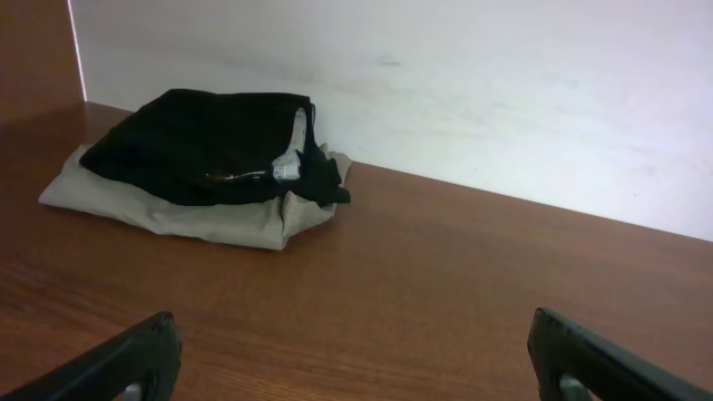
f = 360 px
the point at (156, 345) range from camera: 84 millimetres
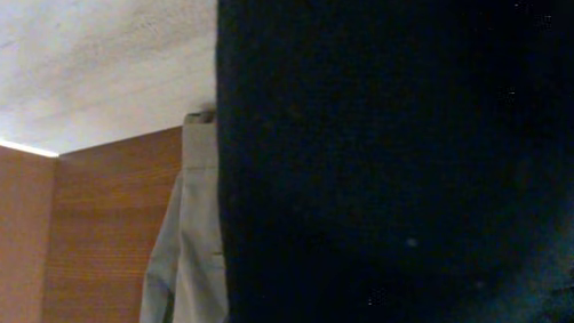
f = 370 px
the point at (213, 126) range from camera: 322 millimetres
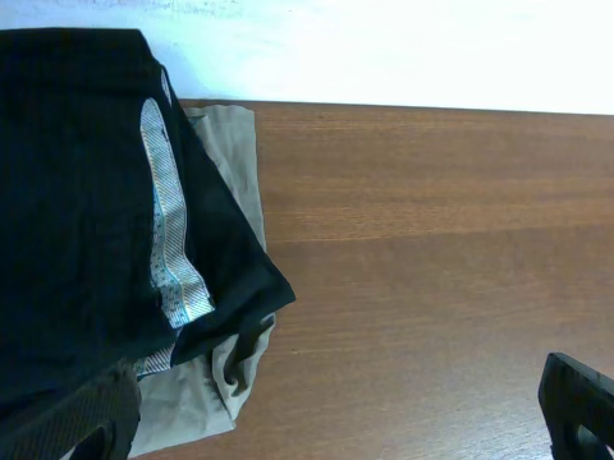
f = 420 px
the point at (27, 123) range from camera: 308 millimetres
